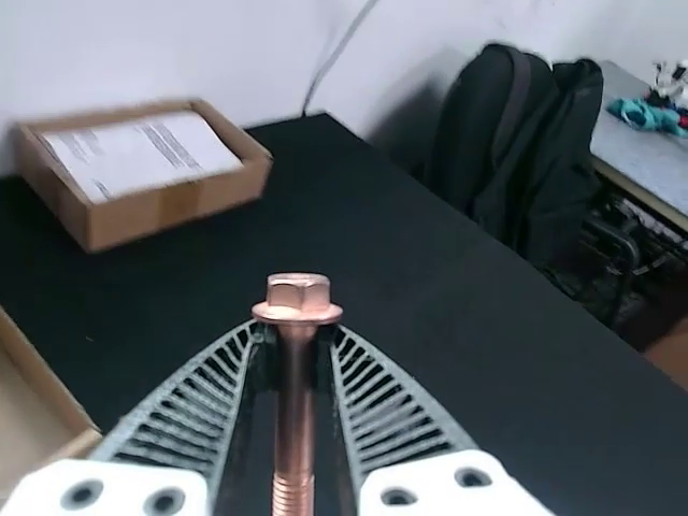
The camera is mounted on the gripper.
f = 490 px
I want to know how far point (413, 476) is from the camera. In mm, please. No need to be exact.
76 mm

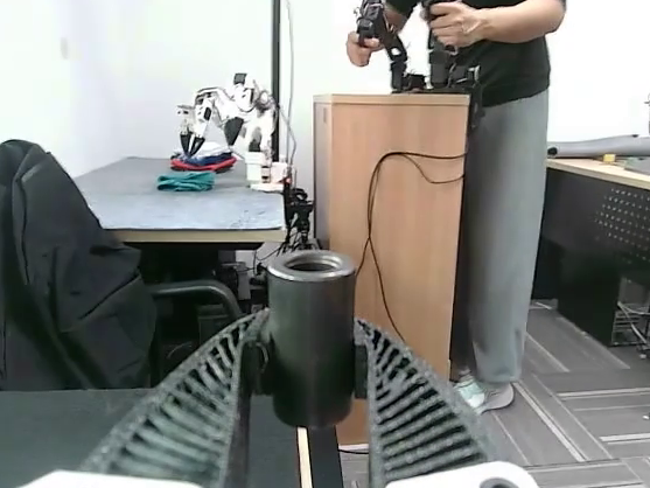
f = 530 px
I want to know how far the held sleeve at (310, 306) is from the camera. In mm, please. No need to be exact.
118 mm

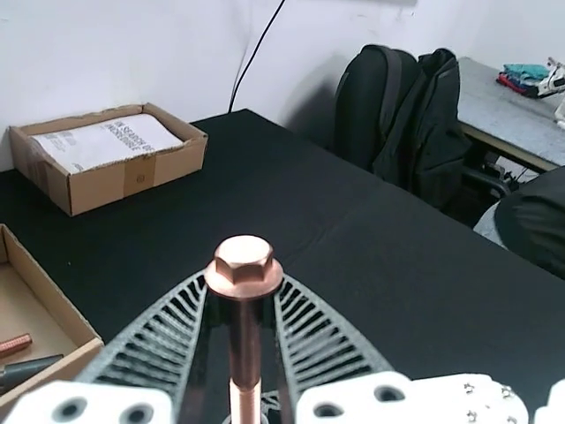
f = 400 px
I want to know how far the copper bolt at (244, 300) is from the camera. In mm, please. No need to be exact.
106 mm

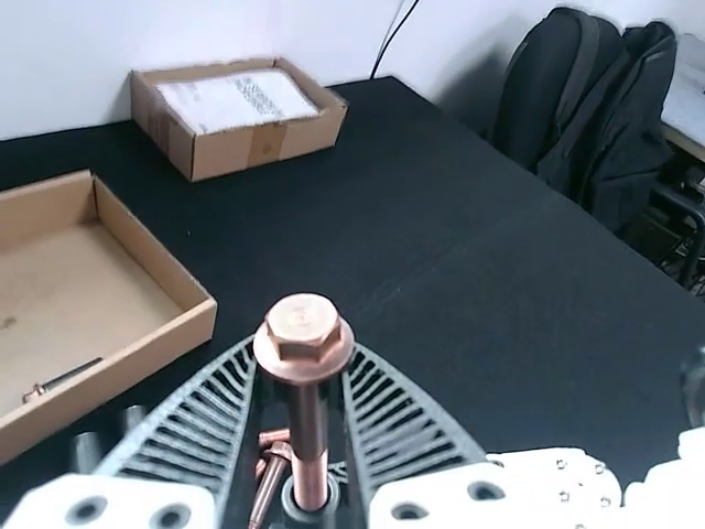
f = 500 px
I want to know how far point (370, 324) is from the camera. In mm, please. No need to be exact.
414 mm

